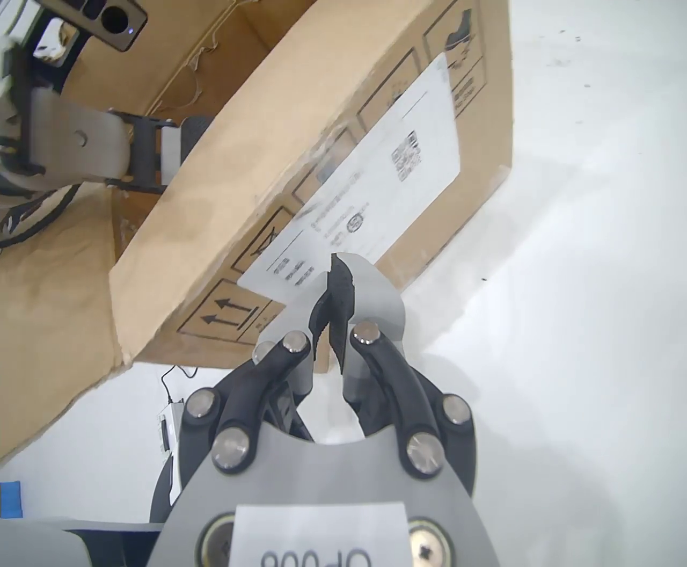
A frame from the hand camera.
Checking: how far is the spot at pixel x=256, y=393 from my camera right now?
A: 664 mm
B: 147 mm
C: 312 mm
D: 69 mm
D
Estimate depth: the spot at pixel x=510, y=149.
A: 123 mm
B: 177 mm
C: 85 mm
B
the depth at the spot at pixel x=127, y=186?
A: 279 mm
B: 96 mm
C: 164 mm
C
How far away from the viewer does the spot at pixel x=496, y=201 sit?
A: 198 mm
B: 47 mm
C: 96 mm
A
